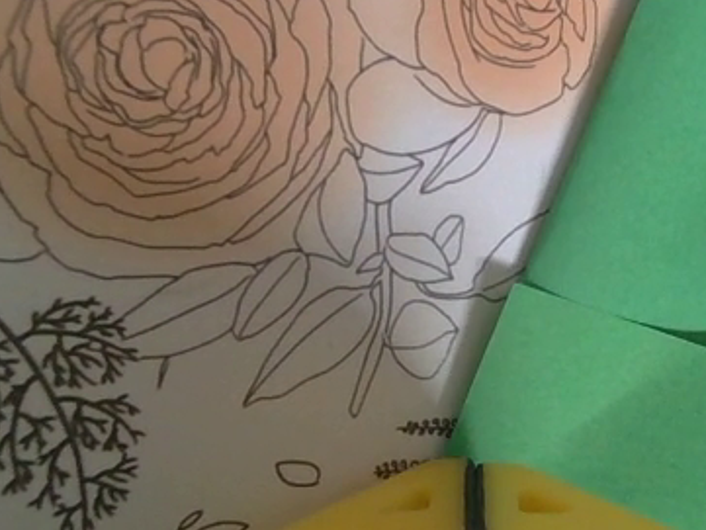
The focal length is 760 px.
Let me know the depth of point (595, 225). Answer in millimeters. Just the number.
97
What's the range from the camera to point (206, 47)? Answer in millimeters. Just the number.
78
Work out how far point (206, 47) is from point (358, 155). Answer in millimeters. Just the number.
20
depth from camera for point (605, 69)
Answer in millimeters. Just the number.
97
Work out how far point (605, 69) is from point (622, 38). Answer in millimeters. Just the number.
5
